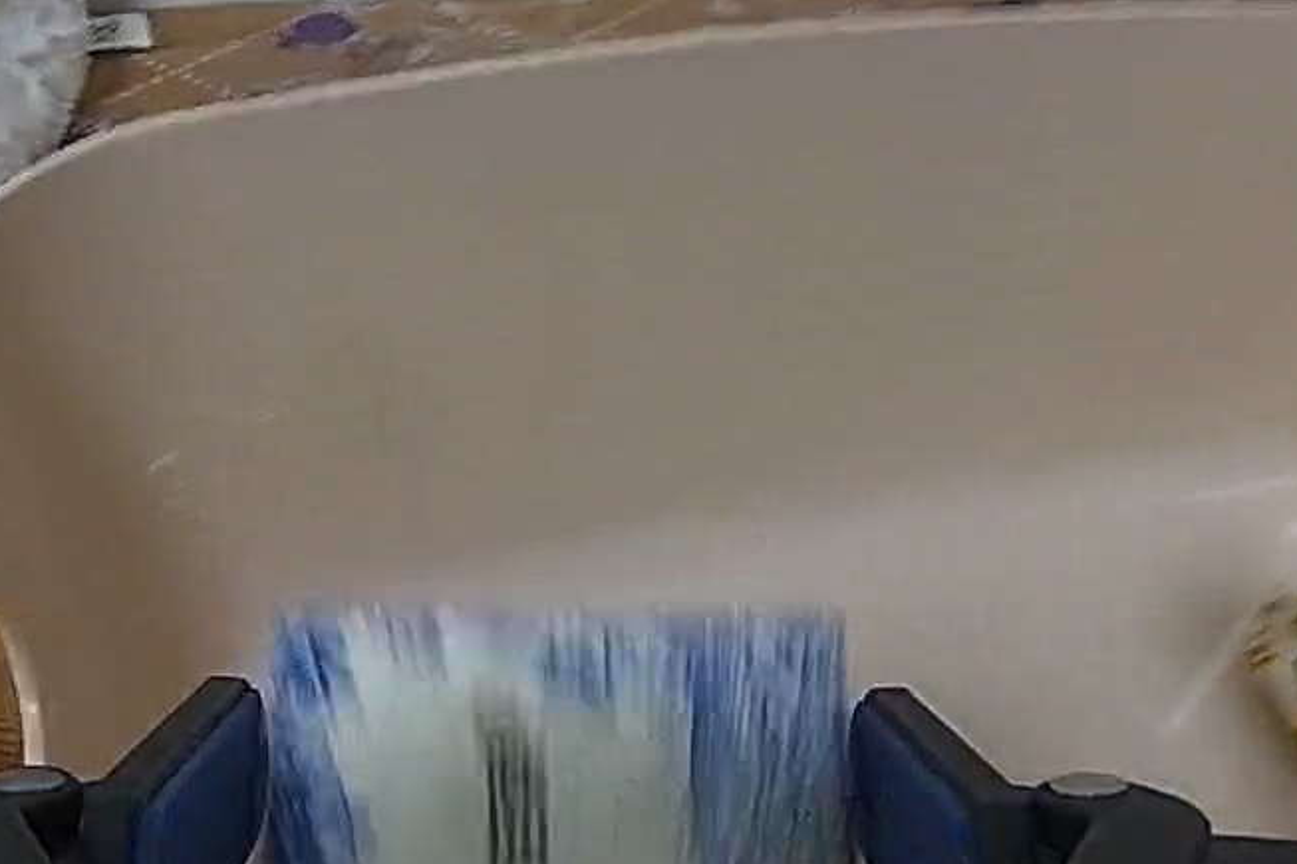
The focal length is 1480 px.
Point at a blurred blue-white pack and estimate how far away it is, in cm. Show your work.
Pixel: (555, 817)
Endpoints: (263, 829), (853, 829)
Apparent span = 853 − 263 = 590 px
True span ≈ 5.5 cm
Distance from the camera = focal length × true span / apparent span = 1480 × 5.5 / 590 = 13.8 cm
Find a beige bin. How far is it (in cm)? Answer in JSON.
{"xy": [479, 96], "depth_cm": 23.0}
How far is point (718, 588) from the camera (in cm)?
29.6
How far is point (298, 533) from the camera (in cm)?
27.5
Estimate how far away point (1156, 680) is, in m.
0.276
